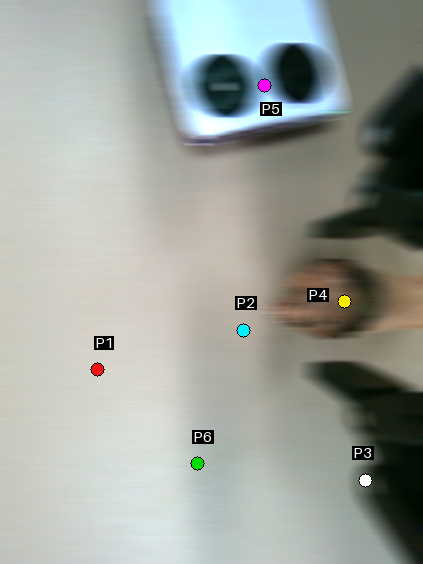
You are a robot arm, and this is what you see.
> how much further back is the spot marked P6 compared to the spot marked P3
Roughly 77 millimeters
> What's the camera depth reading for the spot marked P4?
Roughly 125 millimeters
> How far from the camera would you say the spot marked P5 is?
Roughly 170 millimeters
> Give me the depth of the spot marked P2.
Roughly 190 millimeters
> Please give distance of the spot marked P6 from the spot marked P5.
Roughly 202 millimeters
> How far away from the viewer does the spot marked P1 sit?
Roughly 177 millimeters
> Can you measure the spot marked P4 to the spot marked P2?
Roughly 75 millimeters
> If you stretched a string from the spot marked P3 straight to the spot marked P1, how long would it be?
Roughly 130 millimeters
